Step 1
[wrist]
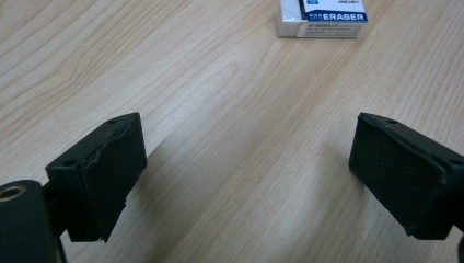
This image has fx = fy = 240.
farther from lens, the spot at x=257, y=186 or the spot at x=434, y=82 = spot at x=434, y=82
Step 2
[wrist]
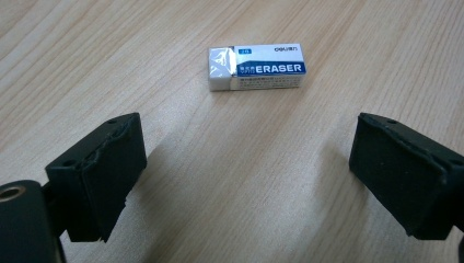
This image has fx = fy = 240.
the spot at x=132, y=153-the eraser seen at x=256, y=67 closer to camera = spot at x=132, y=153
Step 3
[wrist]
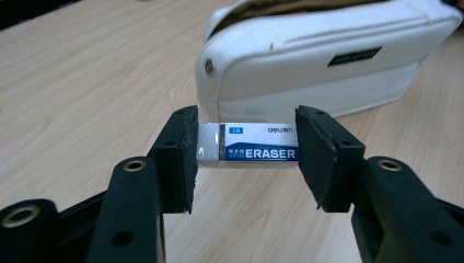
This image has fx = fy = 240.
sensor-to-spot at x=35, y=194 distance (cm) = 19.1
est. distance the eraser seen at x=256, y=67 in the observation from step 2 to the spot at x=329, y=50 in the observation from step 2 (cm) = 4.7
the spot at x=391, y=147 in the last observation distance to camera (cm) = 21.7
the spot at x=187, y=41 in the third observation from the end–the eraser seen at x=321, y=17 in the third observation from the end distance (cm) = 6.8
